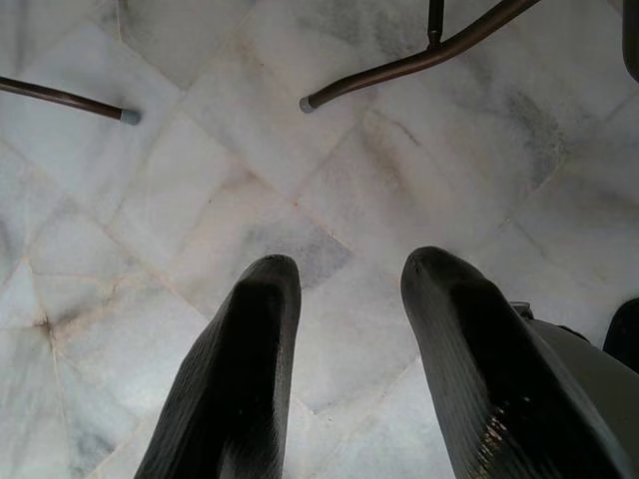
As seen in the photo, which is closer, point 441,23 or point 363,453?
point 441,23

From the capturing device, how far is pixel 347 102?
0.682m

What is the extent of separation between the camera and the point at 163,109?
2.466 ft

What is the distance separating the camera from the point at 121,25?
796 millimetres

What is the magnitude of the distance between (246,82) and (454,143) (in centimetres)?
37.5

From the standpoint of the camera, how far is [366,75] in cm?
56.6

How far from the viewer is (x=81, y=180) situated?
785 mm

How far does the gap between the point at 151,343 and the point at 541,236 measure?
692mm

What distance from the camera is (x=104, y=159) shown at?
2.543 feet

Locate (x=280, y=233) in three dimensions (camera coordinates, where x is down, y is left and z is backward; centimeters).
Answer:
(-1.2, 7.5, -69.6)

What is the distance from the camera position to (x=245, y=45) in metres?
0.722

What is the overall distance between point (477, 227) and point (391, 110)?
0.771 ft

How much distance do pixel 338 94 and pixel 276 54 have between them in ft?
0.585

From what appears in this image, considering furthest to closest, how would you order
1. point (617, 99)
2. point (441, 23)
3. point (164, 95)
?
point (164, 95) > point (617, 99) > point (441, 23)

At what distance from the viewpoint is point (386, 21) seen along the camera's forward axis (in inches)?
26.54

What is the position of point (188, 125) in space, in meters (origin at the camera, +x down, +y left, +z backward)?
(-0.209, 0.247, -0.738)

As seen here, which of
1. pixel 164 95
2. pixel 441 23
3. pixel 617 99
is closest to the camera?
pixel 441 23

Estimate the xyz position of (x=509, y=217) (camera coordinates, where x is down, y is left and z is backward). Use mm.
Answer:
(-36, -290, -635)

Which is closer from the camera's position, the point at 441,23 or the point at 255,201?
the point at 441,23

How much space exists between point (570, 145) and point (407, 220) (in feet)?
0.892

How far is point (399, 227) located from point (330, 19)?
37.5 centimetres

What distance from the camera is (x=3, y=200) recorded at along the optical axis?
2.686 ft

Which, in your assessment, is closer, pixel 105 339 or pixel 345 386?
pixel 345 386
